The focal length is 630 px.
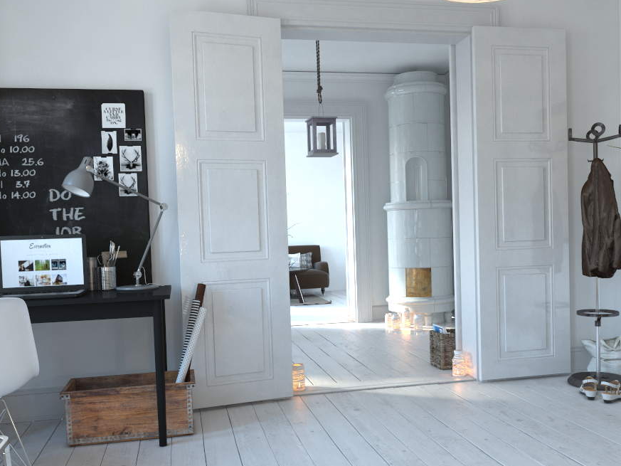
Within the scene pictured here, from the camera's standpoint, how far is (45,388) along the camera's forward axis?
145 inches

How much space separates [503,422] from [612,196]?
1604 mm

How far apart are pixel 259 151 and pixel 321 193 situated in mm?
7382

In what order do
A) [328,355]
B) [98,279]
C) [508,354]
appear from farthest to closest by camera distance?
[328,355] > [508,354] > [98,279]

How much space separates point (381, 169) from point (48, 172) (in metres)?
4.33

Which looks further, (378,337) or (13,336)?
(378,337)

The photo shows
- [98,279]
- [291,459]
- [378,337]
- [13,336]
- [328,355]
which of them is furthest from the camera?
[378,337]

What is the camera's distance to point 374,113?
23.9ft

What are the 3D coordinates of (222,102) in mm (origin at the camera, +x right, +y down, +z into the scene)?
(-521, -772, 3770)

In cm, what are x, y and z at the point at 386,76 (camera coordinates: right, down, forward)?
(86, -177, 721)

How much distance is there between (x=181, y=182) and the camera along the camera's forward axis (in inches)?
145

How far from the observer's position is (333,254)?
1125cm

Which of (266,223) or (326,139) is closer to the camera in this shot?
(266,223)

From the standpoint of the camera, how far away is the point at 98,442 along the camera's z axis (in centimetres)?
316

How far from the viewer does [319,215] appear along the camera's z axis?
36.8 ft

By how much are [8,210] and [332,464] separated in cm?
230

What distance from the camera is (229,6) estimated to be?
392 cm

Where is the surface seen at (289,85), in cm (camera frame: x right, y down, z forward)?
(-23, -164, 707)

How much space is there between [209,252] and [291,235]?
737 cm

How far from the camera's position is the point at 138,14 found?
150 inches

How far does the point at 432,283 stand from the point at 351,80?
2454 millimetres

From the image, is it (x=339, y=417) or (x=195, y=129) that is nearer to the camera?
(x=339, y=417)

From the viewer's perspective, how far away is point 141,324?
3791 millimetres
